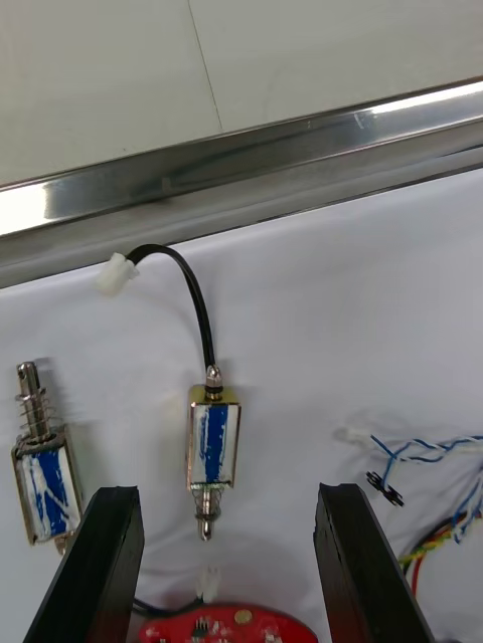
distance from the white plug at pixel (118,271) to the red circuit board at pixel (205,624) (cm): 12.1
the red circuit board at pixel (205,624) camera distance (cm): 13.0
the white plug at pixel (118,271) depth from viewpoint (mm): 125
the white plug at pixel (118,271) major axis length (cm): 1.4
